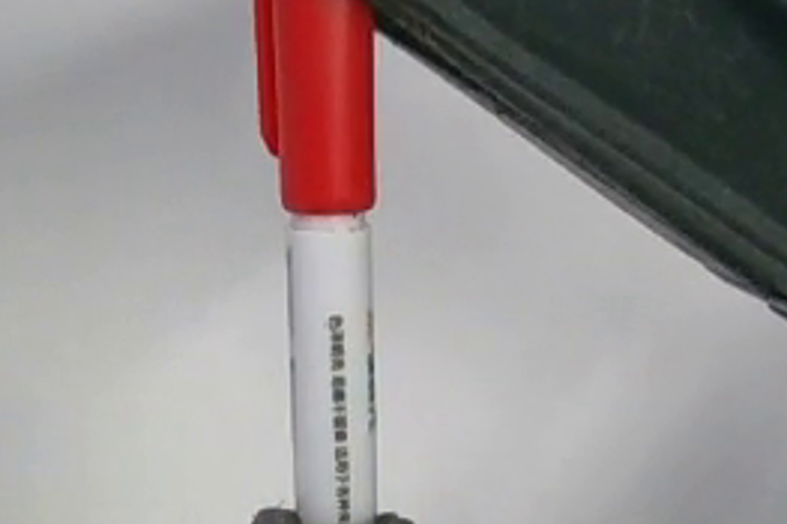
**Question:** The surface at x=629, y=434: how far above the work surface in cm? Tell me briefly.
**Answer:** Its height is 0.0 cm.

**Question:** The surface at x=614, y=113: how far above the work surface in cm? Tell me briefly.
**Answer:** Its height is 21.4 cm.

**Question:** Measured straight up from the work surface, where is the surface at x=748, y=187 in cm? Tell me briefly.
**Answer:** It's 21.6 cm up.

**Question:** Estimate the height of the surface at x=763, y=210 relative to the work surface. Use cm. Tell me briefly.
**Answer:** Its height is 21.6 cm.

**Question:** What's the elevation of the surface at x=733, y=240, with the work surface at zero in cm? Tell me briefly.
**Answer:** It's 21.3 cm up.

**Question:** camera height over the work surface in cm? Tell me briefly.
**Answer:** The camera is at 28.2 cm.

